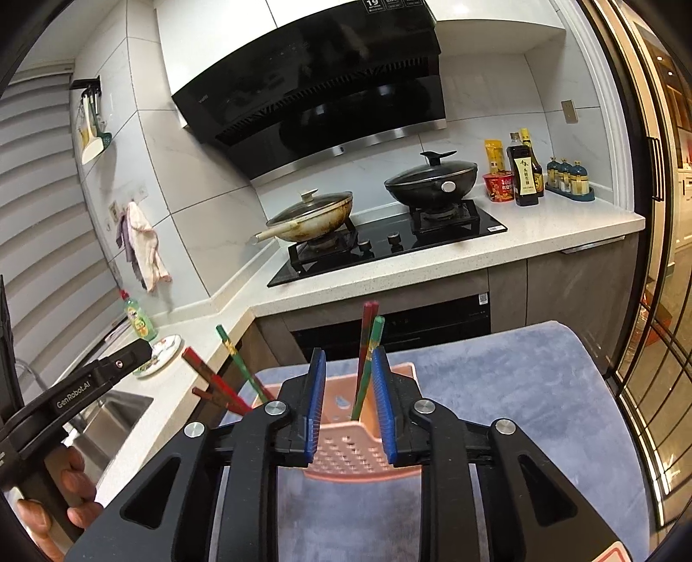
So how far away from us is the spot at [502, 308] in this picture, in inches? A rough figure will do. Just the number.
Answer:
26
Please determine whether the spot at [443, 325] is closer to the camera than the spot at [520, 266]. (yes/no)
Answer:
No
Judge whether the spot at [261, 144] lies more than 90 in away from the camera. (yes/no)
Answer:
No
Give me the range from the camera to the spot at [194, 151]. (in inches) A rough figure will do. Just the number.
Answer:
31
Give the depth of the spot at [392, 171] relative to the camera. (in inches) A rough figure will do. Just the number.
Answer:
42
